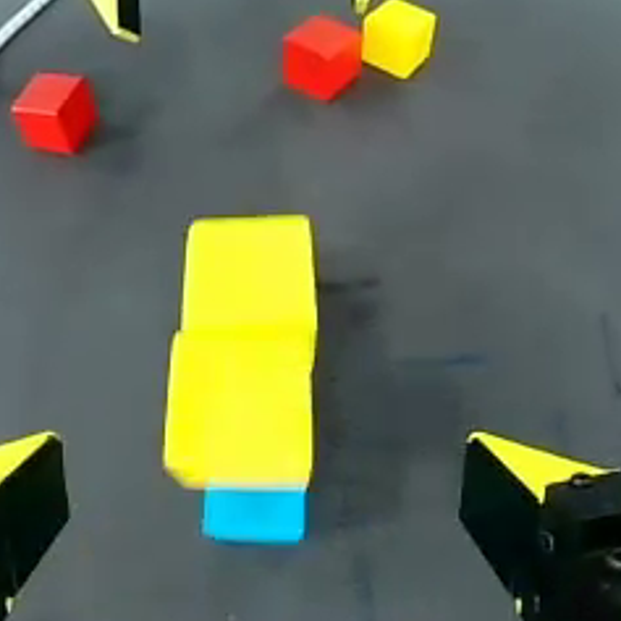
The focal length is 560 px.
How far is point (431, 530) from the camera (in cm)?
17.1
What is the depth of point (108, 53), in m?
0.32
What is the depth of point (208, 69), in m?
0.30
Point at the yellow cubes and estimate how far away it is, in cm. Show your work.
Position in the image: (244, 341)
Opposite edges: (171, 349), (312, 355)
Apparent size = sqrt((312 - 171)^2 + (355 - 349)^2) = 141 px
Actual size ≈ 3.1 cm
Depth = focal length * actual size / apparent size = 560 * 3.1 / 141 = 12.3 cm
